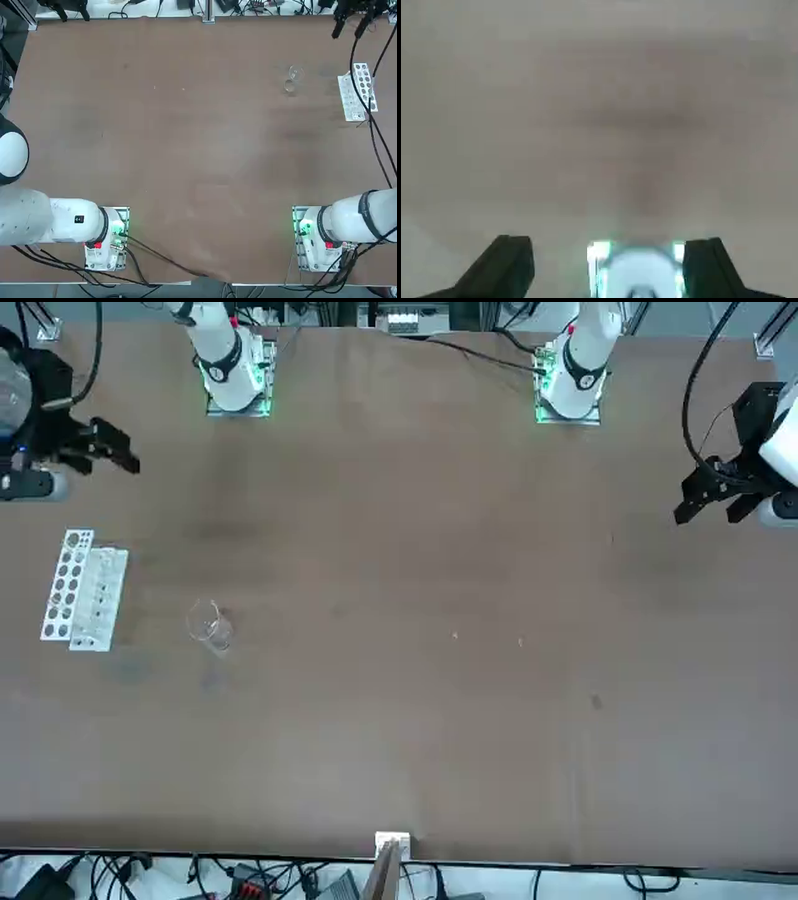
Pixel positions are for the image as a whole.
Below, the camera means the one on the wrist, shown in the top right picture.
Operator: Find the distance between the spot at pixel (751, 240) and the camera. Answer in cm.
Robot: 68.8 cm
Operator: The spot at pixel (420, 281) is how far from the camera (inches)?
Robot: 33.0 in
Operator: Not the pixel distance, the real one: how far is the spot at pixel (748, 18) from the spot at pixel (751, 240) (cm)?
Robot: 43.0 cm
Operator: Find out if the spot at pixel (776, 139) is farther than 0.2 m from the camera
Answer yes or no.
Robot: yes
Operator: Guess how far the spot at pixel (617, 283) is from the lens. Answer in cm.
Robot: 68.9 cm
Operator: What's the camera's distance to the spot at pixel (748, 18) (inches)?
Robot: 19.5 in
